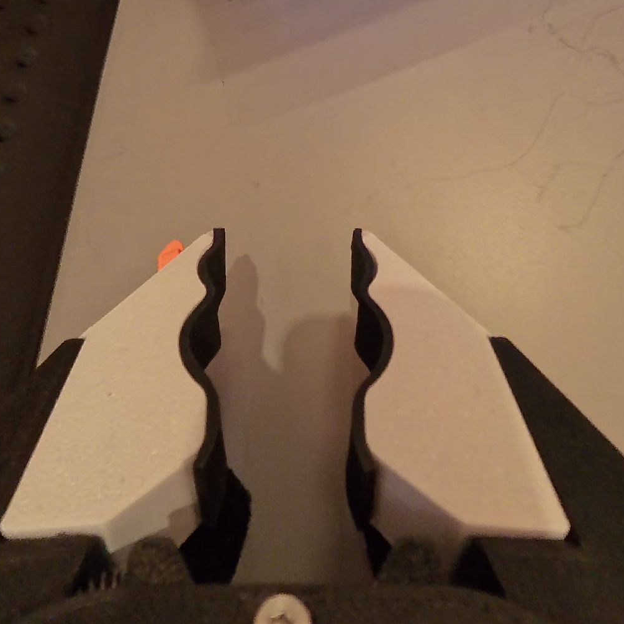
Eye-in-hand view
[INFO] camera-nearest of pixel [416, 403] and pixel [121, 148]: pixel [416, 403]
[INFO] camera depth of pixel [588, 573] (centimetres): 6.2
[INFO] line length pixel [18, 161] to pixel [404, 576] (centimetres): 21.5
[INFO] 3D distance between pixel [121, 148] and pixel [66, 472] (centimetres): 18.7
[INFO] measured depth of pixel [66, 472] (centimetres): 6.8
